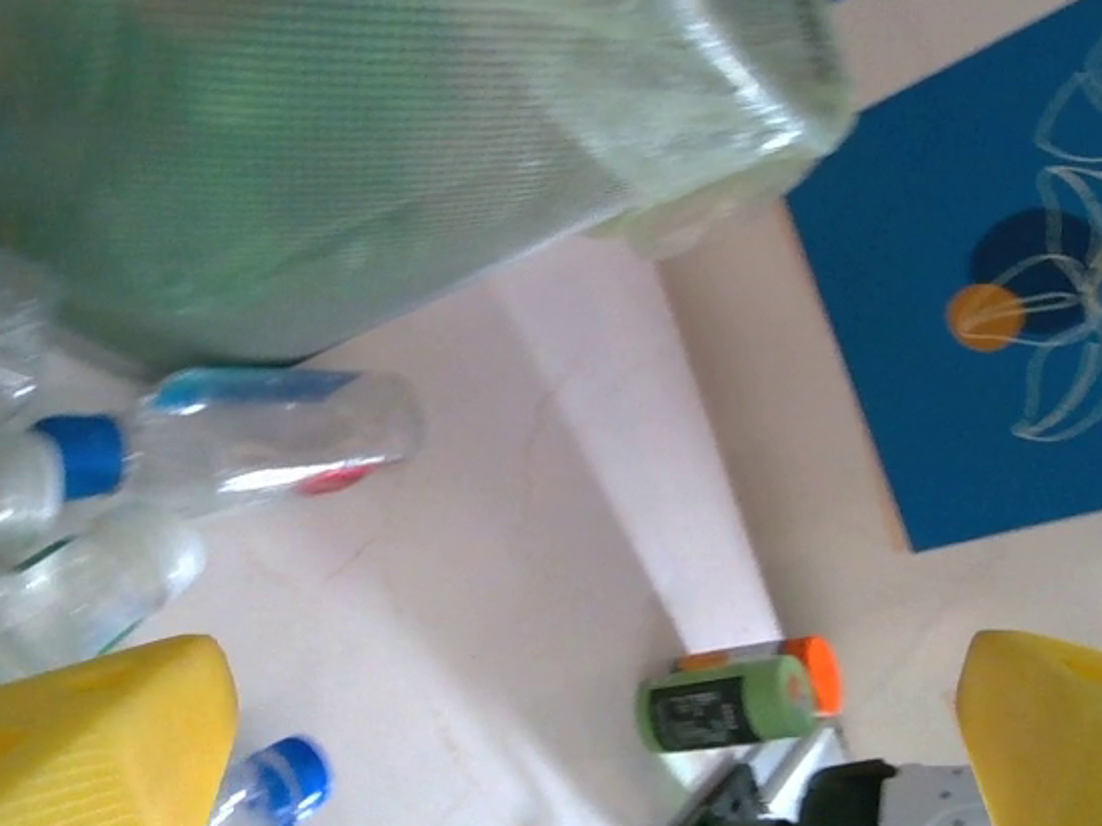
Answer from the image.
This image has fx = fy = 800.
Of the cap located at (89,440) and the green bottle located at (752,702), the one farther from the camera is the green bottle.
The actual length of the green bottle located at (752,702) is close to 0.115m.
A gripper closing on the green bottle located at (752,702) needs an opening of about 0.046m.
